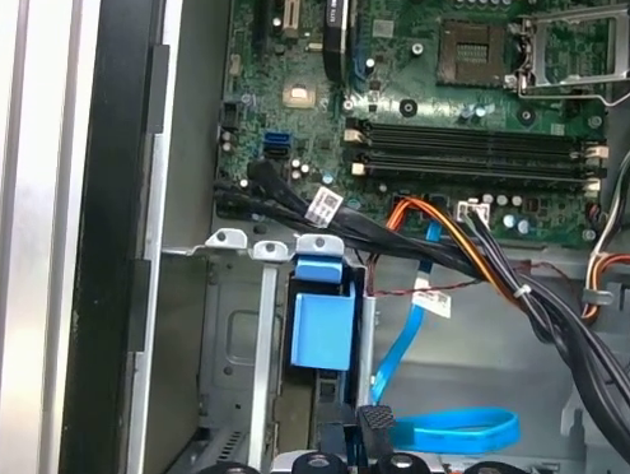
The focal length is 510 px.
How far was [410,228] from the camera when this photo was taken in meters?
0.293

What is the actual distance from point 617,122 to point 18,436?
458mm

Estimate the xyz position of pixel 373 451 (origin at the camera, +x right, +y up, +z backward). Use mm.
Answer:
(15, -54, -127)

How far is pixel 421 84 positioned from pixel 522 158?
0.258 ft

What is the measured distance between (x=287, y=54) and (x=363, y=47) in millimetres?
50

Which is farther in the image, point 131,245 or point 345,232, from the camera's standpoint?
point 345,232

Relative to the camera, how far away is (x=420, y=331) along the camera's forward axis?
13.20 inches

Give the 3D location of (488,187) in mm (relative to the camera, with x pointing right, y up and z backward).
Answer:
(108, 30, -312)

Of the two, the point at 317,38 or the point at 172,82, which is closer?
the point at 172,82

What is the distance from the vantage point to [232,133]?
0.327 metres

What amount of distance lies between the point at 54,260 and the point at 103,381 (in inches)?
8.55

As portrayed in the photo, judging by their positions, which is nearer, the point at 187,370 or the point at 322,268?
the point at 322,268

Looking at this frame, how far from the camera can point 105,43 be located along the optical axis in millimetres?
172

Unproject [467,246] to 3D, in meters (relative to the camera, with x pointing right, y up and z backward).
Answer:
(0.081, -0.005, -0.267)

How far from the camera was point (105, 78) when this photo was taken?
17.2 cm

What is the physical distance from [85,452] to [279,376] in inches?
2.73

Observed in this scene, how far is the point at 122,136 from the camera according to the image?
17.1 centimetres

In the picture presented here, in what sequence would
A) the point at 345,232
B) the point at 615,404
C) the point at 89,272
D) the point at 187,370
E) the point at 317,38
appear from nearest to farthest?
the point at 89,272
the point at 615,404
the point at 345,232
the point at 187,370
the point at 317,38

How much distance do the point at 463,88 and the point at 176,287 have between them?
215 millimetres

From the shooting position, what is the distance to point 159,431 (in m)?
0.245

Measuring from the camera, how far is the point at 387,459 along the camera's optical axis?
115 mm

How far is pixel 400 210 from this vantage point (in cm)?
28.6

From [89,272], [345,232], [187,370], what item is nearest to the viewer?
[89,272]
